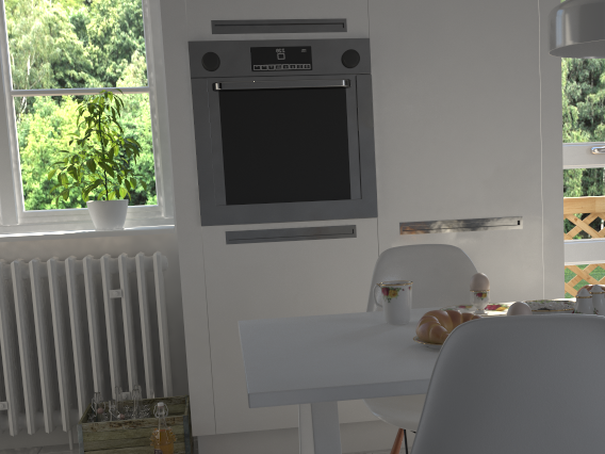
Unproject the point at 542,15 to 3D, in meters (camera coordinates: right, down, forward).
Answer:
(0.85, -0.74, 3.34)

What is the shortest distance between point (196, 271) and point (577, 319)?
211cm

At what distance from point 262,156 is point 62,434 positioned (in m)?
1.43

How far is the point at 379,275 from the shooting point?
2.62 meters

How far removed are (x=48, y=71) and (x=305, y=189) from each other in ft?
30.0

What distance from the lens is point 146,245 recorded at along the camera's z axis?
12.4 feet

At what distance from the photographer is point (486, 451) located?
1413 mm

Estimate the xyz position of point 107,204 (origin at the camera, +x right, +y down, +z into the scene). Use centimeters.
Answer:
(-73, -8, 368)

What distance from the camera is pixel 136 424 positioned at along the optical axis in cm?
330

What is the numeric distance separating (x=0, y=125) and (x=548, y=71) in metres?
2.11

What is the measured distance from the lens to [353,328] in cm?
213

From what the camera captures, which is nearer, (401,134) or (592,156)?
(401,134)

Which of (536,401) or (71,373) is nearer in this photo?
(536,401)

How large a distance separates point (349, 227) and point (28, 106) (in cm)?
910

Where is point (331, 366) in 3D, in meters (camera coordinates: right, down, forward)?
(0.05, 0.26, 1.73)

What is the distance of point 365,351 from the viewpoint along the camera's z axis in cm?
185

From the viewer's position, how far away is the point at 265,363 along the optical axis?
1785 millimetres

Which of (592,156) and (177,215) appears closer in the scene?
(177,215)

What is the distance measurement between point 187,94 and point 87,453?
1.27 meters

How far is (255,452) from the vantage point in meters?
3.37

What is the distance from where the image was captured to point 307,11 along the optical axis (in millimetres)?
3269

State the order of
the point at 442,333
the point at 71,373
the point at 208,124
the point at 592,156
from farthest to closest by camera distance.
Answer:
the point at 592,156, the point at 71,373, the point at 208,124, the point at 442,333

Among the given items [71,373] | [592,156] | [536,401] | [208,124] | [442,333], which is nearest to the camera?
[536,401]
